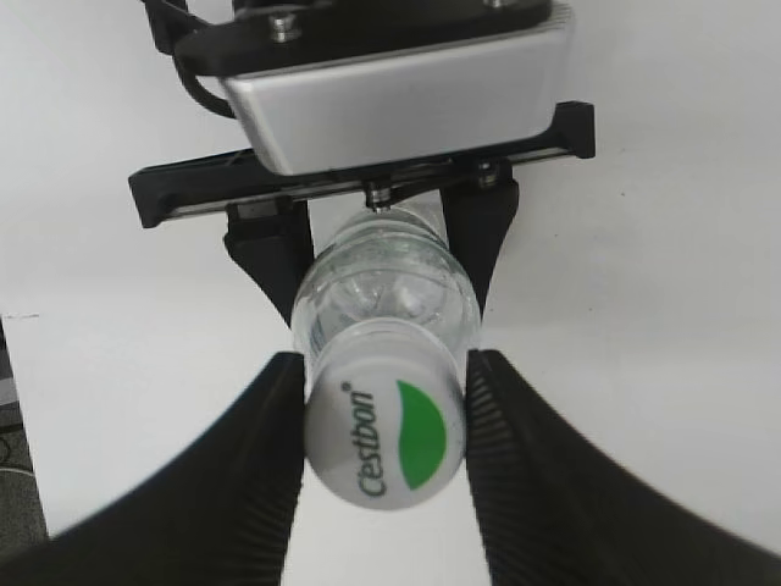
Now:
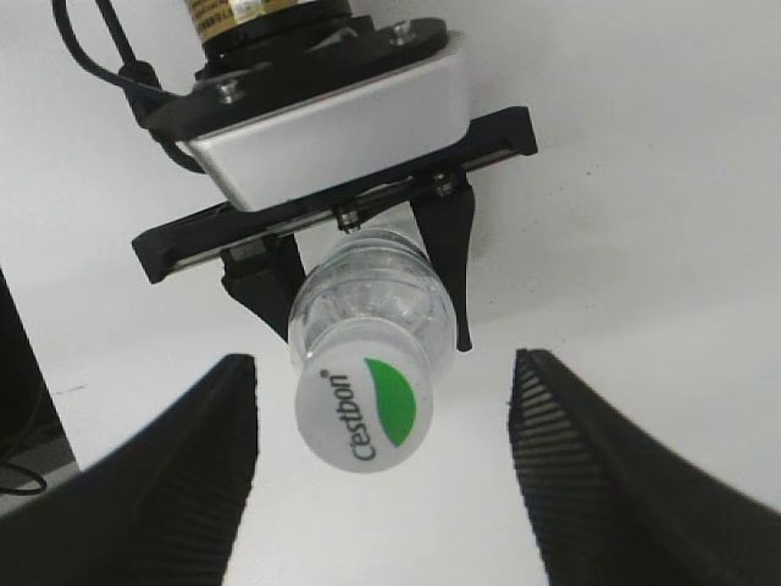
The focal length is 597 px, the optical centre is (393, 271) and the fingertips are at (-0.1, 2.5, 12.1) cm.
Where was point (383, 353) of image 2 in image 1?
[419, 378]
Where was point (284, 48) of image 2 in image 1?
out of view
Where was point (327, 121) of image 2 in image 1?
[395, 83]
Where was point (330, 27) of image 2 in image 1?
out of view
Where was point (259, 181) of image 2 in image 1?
[300, 140]
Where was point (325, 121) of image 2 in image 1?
[392, 83]
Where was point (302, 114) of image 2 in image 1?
[366, 69]
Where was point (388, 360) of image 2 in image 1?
[424, 389]
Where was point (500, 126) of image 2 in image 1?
[560, 121]
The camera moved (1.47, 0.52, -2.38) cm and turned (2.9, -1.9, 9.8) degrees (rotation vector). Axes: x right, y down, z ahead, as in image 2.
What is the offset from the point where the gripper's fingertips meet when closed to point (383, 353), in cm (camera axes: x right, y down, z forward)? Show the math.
Same point in image 1: (419, 378)
Lens distortion: small
Without the rotation = (419, 378) rotated by (-2.9, 1.9, -9.8) degrees = (460, 402)
Disparity in x = 460 - 383 = 77 px
Pixels from centre = 460 - 393 = 67 px
Depth = (focal length · move right - pixels from centre · move ahead) / disparity = (597 · 1.47 - 67 · (-2.38)) / 77 = (877.59 - (-159.46)) / 77 = 1037.05 / 77 = 13.5 cm
Right of the camera = (x - centre x) · depth / focal length = (383 - 393) · 13.5 / 597 = -0.2 cm
Down from the camera = (y - centre y) · depth / focal length = (353 - 271) · 13.5 / 597 = 1.9 cm
From the fingertips = (right, down, depth) - fingertips = (-0.2, 1.9, 13.5) - (-0.1, 2.5, 12.1) = (-0.1, -0.6, 1.4) cm
Between the fingers? no
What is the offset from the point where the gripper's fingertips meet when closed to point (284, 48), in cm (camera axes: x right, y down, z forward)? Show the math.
Same point in image 1: out of view, so can't triangulate
Depth ≈ 19.1 cm
Right of the camera = (x - centre x) · depth / focal length = (284 - 393) · 19.1 / 597 = -3.5 cm
Down from the camera = (y - centre y) · depth / focal length = (48 - 271) · 19.1 / 597 = -7.1 cm
From the fingertips = (right, down, depth) - fingertips = (-3.5, -7.1, 19.1) - (-0.1, 2.5, 12.1) = (-3.4, -9.6, 7.0) cm
Between the fingers? no
